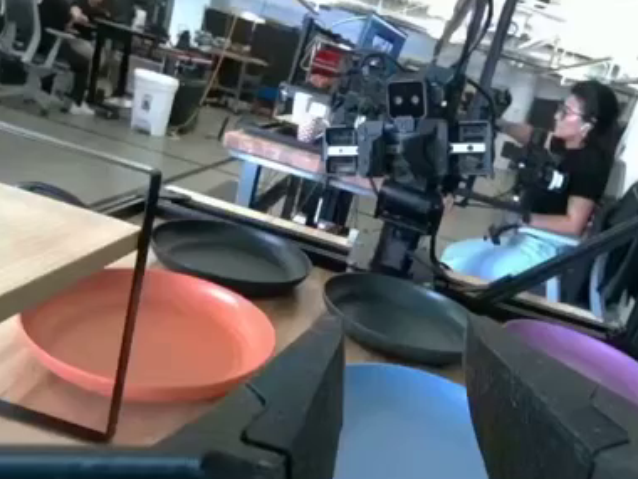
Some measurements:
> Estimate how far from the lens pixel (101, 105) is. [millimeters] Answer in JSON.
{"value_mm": 5094}
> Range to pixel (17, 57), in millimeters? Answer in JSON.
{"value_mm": 4666}
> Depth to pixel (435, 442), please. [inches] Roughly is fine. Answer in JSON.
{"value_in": 17}
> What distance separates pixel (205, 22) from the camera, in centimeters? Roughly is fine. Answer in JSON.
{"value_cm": 509}
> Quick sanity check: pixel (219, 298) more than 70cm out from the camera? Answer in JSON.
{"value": false}
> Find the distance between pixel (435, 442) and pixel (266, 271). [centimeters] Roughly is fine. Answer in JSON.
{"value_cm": 32}
